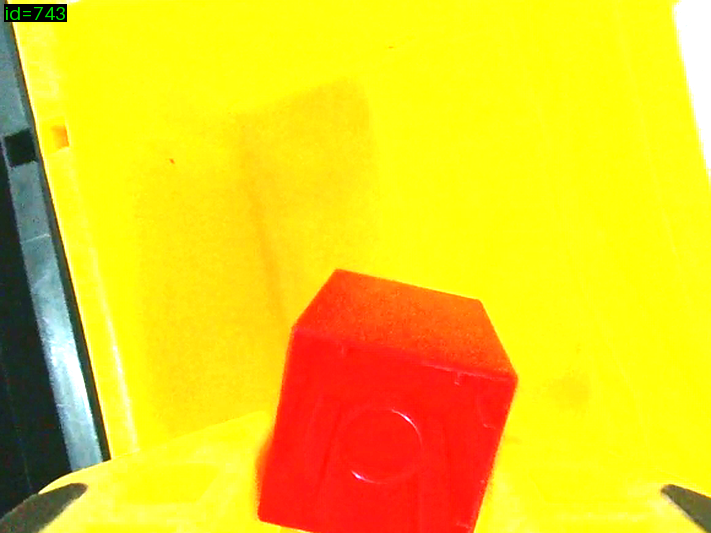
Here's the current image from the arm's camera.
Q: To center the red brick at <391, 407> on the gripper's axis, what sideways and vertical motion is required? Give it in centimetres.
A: right by 0.2, up by 2.2
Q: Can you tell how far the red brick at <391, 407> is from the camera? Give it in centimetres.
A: 7.0
